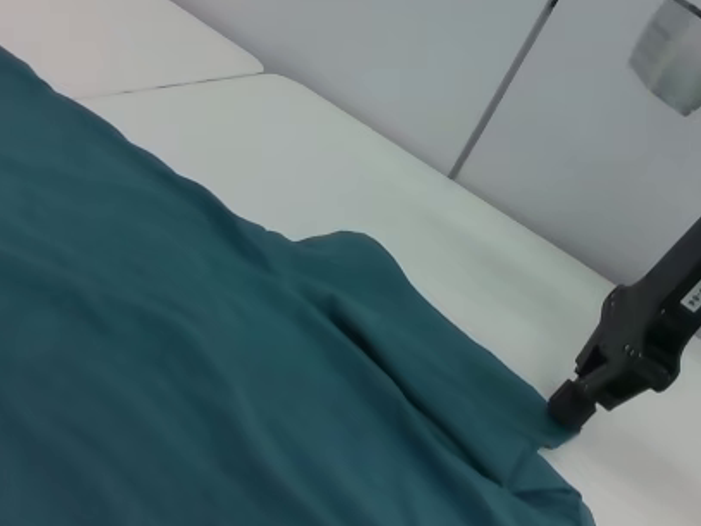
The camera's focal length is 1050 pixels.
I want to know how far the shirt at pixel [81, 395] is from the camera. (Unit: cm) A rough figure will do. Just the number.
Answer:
41
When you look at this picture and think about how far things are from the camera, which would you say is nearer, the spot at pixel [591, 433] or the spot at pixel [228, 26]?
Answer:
spot at pixel [591, 433]
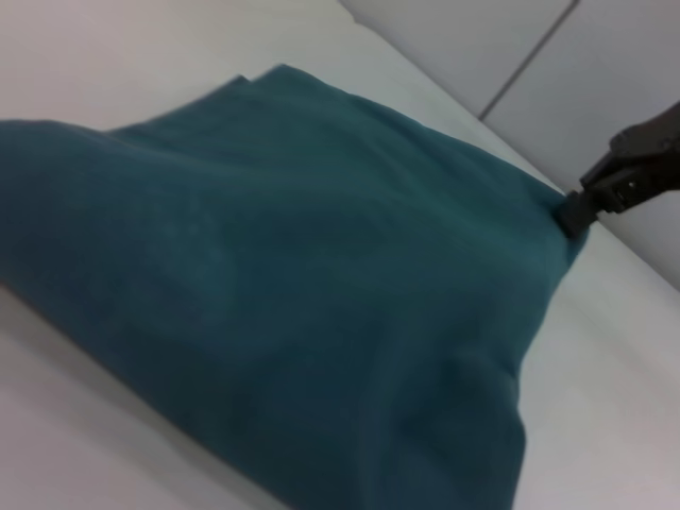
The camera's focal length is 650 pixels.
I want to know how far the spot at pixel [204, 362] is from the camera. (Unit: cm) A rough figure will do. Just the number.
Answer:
23
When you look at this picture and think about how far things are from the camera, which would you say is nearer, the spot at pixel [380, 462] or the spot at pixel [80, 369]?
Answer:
spot at pixel [80, 369]
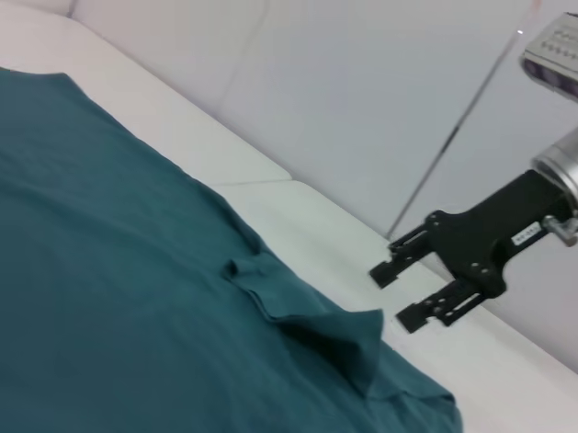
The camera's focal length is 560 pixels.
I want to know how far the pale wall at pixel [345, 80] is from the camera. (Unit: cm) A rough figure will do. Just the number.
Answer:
89
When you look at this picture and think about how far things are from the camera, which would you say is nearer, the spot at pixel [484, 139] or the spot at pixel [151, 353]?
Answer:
spot at pixel [151, 353]
